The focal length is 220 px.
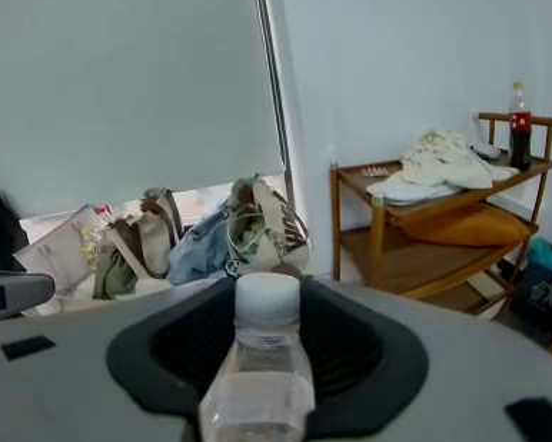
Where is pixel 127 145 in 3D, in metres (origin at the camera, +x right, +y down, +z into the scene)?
(-0.549, -0.259, 0.666)

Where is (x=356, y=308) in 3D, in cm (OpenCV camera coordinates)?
(3.1, 3.5, 8.2)

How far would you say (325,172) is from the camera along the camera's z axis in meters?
0.598

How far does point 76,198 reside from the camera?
28.65 inches

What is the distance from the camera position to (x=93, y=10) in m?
0.392

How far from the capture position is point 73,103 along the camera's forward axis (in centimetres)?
54.8

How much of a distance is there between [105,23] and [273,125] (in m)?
0.743

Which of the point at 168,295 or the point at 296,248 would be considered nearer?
the point at 168,295

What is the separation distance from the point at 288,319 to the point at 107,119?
2.922 feet

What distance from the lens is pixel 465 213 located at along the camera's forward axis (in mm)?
508

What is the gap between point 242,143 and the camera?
733 mm

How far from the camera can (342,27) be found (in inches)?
16.22

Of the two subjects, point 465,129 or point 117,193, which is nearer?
point 465,129

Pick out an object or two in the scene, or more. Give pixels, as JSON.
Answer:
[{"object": "bottle", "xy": [263, 382]}]

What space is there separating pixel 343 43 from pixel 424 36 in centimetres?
29.6

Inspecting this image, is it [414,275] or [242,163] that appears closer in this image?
[414,275]

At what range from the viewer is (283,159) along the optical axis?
31.04 inches

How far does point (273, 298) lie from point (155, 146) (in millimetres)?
784
